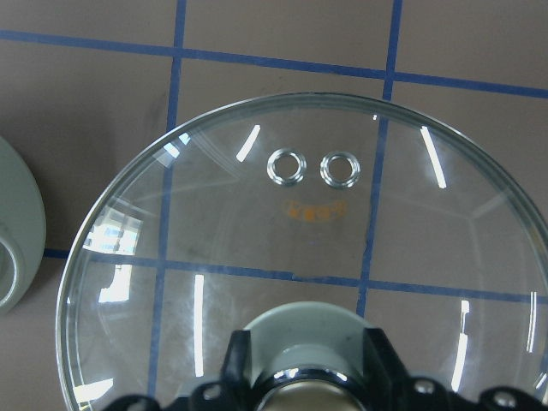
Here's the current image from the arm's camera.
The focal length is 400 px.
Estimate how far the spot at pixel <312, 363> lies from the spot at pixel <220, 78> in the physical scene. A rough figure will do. 0.37 m
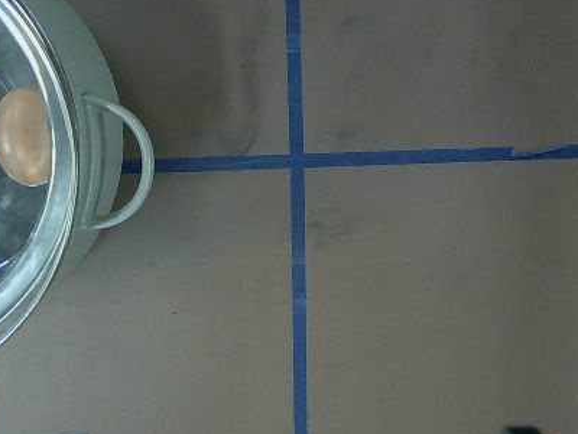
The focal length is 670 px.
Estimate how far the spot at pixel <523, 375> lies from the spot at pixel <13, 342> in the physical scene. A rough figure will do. 0.38 m
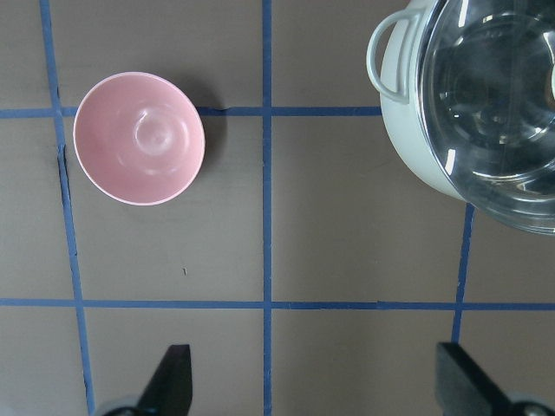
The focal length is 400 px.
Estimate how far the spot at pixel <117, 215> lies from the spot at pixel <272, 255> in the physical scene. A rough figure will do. 0.19 m
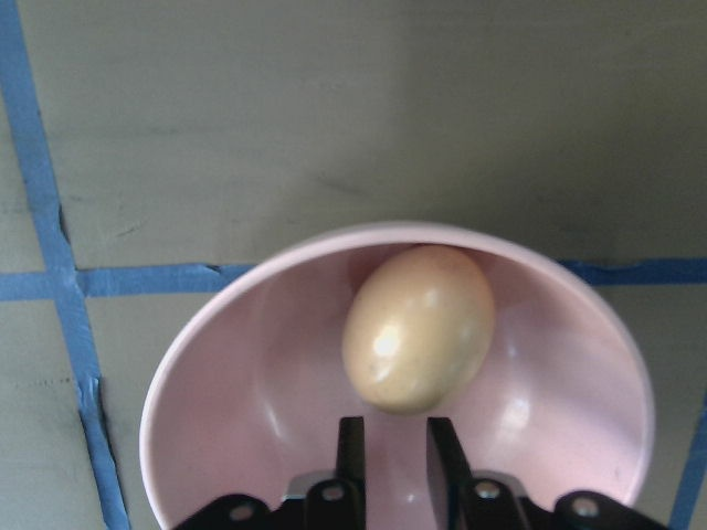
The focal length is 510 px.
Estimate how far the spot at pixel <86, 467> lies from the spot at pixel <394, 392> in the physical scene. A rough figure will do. 0.13 m
